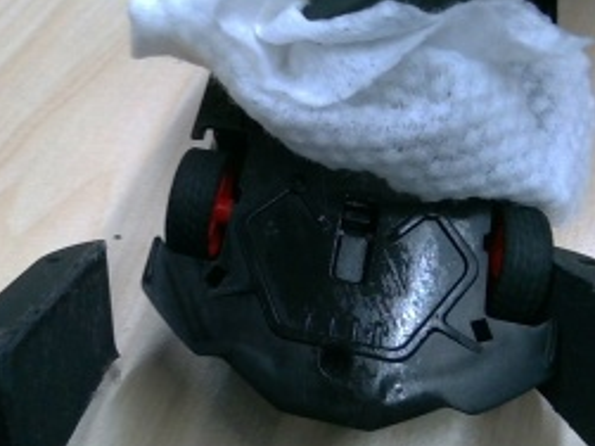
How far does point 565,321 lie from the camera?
79 millimetres

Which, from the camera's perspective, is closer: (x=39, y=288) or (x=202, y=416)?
(x=39, y=288)

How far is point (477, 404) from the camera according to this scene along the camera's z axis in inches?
2.99

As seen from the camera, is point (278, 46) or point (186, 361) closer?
point (278, 46)

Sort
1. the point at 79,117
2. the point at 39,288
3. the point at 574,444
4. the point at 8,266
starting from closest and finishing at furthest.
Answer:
the point at 39,288 < the point at 574,444 < the point at 8,266 < the point at 79,117

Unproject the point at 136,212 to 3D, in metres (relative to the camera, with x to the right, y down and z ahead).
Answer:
(-0.040, -0.003, 0.125)

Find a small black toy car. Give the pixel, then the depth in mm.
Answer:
(356, 307), 77 mm

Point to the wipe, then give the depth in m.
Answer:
(427, 105), 0.081 m

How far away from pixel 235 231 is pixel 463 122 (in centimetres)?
3.9

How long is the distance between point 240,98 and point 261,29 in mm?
11

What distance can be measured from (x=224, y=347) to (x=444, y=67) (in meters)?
0.054

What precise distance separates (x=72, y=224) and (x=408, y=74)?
3.44 inches

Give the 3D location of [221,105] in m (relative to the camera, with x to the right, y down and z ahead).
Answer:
(-0.013, -0.020, 0.090)

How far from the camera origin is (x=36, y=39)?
16.0cm

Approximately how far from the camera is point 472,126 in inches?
3.25

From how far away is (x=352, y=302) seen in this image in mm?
77

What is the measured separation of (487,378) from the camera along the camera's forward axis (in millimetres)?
77

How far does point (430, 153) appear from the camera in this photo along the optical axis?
83 mm

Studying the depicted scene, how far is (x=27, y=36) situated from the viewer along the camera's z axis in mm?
160
